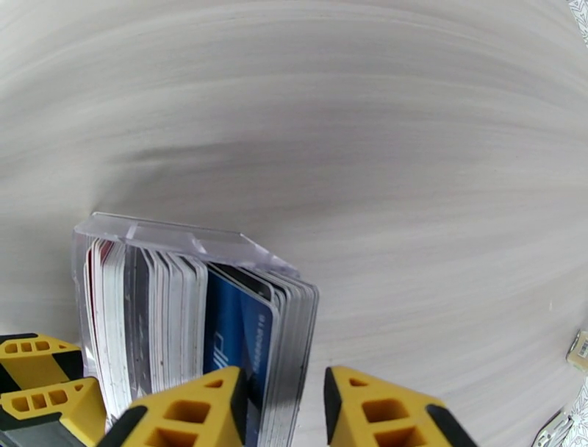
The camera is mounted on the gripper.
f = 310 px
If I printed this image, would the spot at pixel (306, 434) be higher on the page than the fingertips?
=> no
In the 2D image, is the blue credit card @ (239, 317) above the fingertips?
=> yes
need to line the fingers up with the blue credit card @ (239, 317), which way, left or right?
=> left
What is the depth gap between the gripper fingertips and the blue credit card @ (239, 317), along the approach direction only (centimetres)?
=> around 0.9 centimetres
